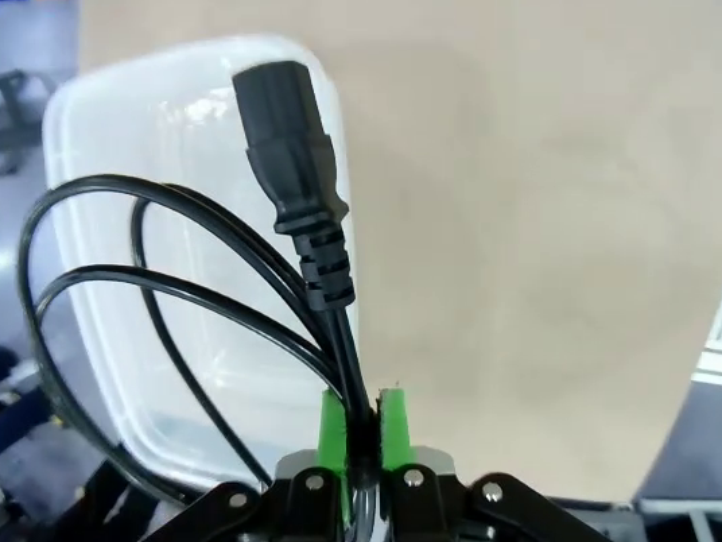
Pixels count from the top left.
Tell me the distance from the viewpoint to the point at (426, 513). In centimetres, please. Around 9.0 cm.
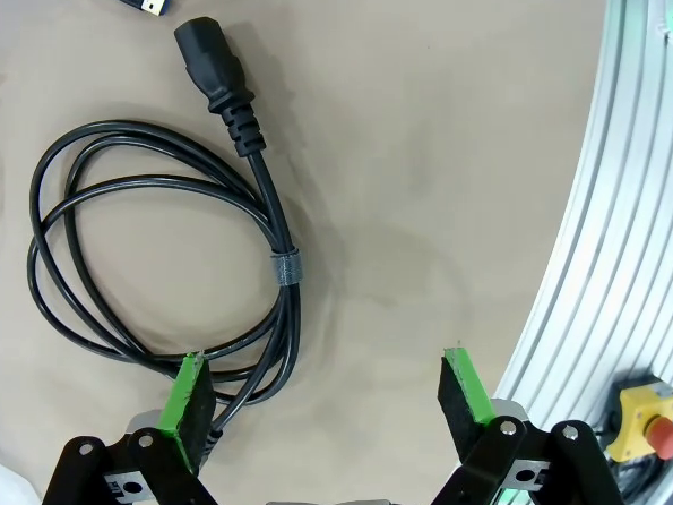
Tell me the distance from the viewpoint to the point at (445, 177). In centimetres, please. Around 17.9 cm.
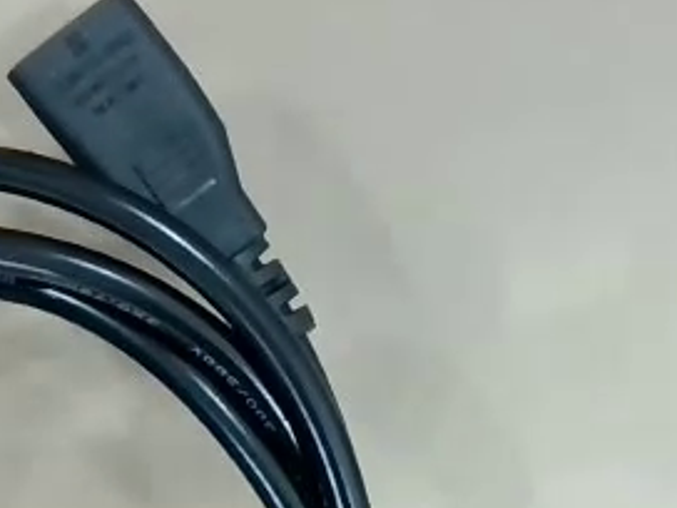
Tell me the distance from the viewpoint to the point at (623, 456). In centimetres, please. Around 19.4 cm.
